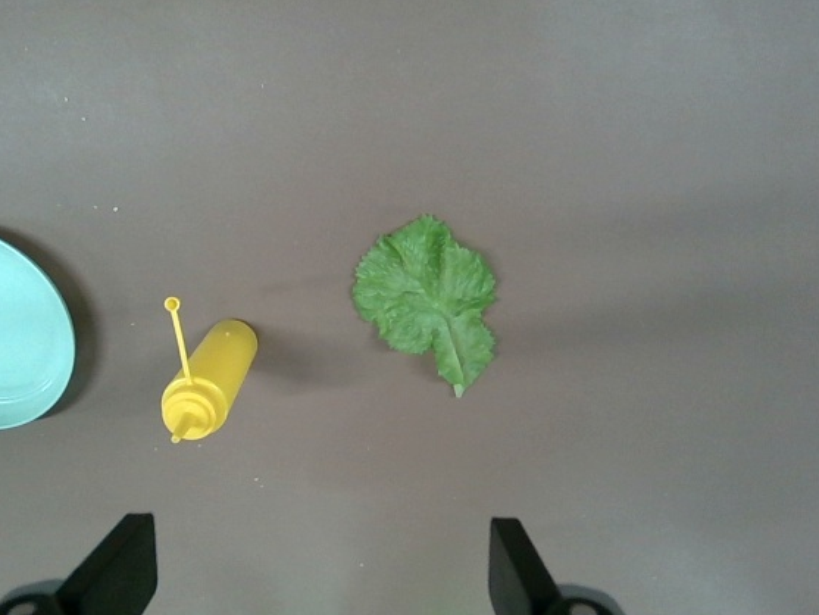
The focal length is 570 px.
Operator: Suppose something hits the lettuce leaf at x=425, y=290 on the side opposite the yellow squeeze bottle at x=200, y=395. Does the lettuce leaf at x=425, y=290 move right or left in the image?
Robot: Left.
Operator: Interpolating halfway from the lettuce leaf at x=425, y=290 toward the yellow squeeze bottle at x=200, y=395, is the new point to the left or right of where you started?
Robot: Left.
